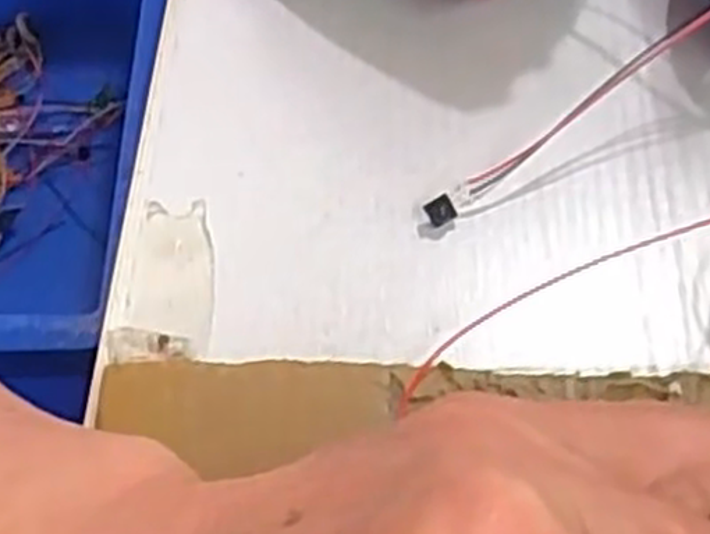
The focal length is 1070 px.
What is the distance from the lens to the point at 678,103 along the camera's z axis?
0.295 metres

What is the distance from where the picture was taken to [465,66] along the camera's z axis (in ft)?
0.986

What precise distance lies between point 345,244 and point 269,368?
40 millimetres

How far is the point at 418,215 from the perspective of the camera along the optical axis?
0.275 meters

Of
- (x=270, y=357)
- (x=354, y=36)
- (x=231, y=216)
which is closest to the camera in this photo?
(x=270, y=357)

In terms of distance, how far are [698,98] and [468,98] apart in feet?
0.210

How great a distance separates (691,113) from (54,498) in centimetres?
19.4

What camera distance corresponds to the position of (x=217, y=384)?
0.249m

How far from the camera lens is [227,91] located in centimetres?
30.1

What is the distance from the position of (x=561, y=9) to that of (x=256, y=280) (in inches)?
4.94

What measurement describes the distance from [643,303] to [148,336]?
0.394ft

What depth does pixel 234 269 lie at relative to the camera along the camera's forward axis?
0.268m

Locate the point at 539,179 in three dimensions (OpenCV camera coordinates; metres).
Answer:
(0.049, -0.023, 0.281)

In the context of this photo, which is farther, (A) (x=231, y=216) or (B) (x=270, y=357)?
(A) (x=231, y=216)

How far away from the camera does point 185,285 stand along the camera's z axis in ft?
0.875

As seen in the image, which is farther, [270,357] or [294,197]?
[294,197]

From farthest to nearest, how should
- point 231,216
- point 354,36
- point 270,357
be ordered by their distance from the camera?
point 354,36, point 231,216, point 270,357

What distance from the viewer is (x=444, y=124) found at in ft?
0.951

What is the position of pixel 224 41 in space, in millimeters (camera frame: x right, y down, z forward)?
(-39, -67, 313)

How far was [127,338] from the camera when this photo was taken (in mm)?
257

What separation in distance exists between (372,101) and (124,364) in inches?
3.97

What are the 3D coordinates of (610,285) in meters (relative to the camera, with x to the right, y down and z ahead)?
(0.062, 0.004, 0.261)

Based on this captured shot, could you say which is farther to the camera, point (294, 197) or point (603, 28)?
point (603, 28)
